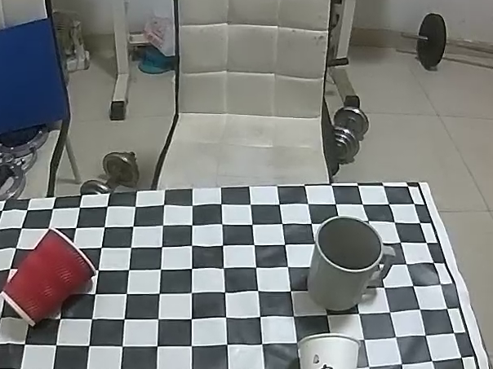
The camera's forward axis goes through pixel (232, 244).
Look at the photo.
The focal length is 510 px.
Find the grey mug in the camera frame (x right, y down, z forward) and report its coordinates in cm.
(15.4, 1.0, 64.4)

